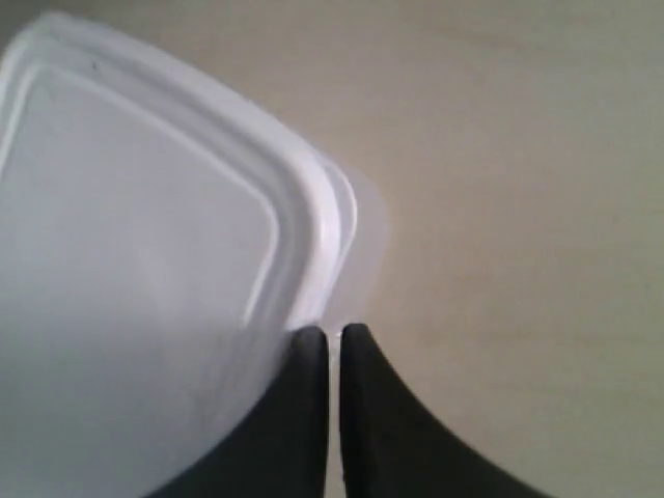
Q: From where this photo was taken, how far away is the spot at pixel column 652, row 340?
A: 144 millimetres.
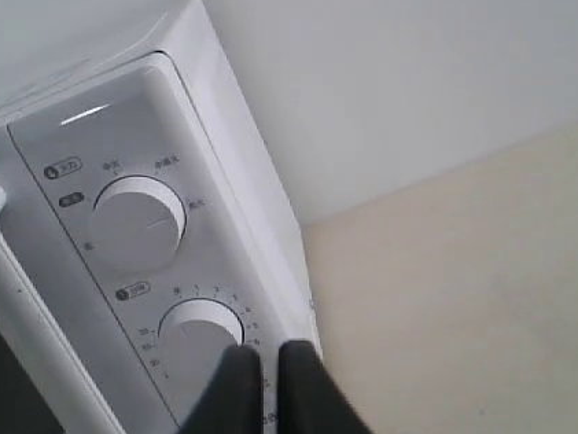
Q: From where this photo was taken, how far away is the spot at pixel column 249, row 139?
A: 519 millimetres.
